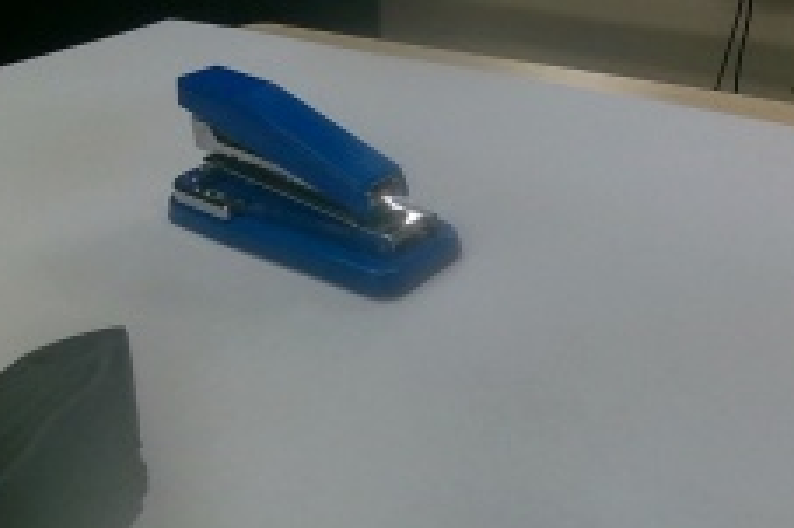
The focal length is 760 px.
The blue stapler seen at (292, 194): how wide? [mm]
59 mm
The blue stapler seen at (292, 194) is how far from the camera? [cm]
30.3 cm
